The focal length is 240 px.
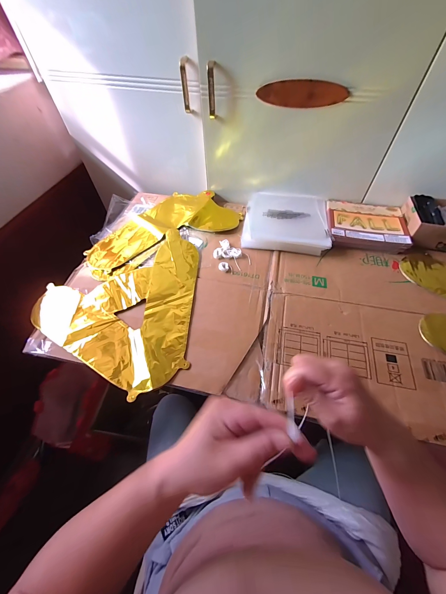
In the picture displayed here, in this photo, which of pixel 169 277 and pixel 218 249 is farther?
pixel 218 249

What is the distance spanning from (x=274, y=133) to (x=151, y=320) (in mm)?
555

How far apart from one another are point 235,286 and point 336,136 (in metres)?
0.46

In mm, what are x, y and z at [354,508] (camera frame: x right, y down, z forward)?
(257, 413, 469)

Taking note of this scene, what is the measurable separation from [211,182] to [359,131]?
1.318ft

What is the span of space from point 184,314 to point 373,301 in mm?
425

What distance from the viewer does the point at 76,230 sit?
110.7cm

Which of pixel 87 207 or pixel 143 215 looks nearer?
pixel 143 215

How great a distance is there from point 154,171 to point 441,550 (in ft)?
3.47

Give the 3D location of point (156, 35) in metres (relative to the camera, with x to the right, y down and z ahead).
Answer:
(-0.296, -1.159, 1.066)

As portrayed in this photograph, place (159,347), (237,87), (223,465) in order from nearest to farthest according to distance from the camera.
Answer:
(223,465) → (159,347) → (237,87)

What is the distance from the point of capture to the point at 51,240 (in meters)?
1.00

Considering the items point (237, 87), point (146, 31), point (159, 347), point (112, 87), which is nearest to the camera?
point (159, 347)

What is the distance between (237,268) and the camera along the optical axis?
1.961 ft

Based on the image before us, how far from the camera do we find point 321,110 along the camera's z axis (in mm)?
557

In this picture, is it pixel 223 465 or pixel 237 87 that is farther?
pixel 237 87

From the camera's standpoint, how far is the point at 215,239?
26.07 inches

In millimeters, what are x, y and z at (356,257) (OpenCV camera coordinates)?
(346, -104, 622)

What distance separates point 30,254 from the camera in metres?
0.91

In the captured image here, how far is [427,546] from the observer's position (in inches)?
10.64

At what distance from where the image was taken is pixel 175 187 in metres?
0.92

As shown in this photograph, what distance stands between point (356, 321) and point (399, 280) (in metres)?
0.18

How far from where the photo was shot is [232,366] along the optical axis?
0.46 meters
